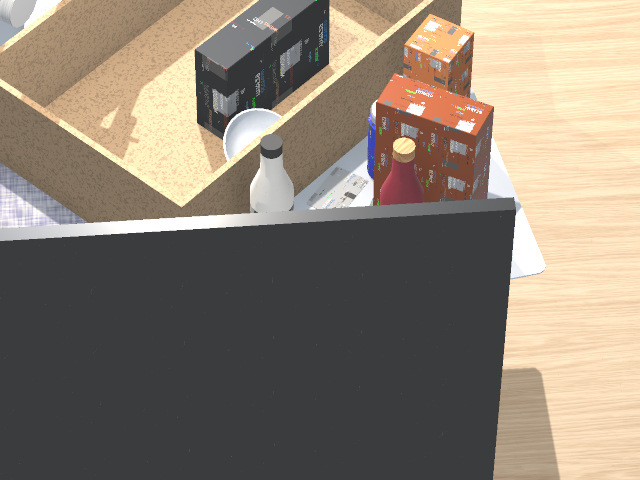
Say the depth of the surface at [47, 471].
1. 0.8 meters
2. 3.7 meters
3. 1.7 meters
2. 3.7 meters
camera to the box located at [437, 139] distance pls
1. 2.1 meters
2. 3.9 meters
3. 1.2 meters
2. 3.9 meters
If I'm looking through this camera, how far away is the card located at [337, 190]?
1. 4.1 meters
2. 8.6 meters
1. 4.1 meters
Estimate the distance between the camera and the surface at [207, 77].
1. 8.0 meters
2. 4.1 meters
2. 4.1 meters
